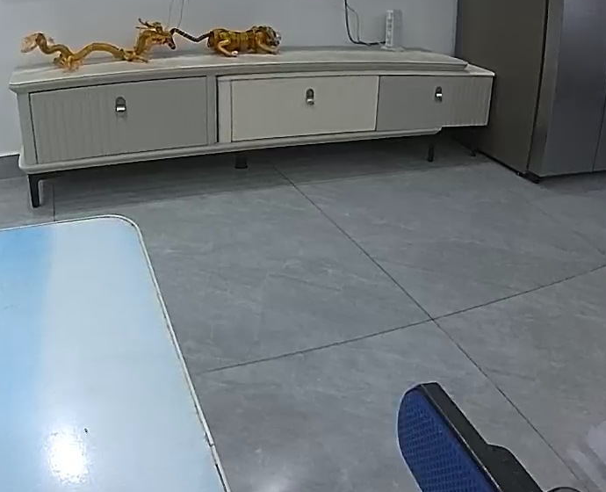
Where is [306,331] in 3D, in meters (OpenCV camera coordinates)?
(0.009, 0.181, 1.148)

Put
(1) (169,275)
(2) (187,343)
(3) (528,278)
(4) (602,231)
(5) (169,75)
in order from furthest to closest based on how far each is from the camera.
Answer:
(4) (602,231)
(5) (169,75)
(3) (528,278)
(1) (169,275)
(2) (187,343)

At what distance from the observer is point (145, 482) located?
0.855 feet

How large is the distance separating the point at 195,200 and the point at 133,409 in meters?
1.41

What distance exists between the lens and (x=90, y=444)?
0.908 ft

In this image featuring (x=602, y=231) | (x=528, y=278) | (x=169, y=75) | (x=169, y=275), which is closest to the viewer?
(x=169, y=275)

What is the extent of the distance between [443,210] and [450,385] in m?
0.84

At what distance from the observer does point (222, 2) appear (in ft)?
5.88

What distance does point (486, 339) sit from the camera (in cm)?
117.1

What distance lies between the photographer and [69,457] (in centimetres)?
26.6

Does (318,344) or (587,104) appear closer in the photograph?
(318,344)

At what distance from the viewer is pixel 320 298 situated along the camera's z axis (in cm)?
126.3

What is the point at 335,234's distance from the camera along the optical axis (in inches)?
61.24

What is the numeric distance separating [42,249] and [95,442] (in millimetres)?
242

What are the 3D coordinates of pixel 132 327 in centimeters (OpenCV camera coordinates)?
(-12.2, 5.9, 37.4)

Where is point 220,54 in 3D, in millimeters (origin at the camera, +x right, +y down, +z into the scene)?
(-267, -663, 1777)

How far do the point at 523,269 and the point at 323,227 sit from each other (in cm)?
60.2

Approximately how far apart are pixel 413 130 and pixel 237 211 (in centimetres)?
83.6

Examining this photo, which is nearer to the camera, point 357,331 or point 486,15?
point 357,331

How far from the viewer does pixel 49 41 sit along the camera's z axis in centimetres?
149.4

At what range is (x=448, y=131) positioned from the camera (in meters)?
2.38

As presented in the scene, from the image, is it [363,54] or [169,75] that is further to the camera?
[363,54]

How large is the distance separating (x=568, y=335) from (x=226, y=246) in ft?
3.03
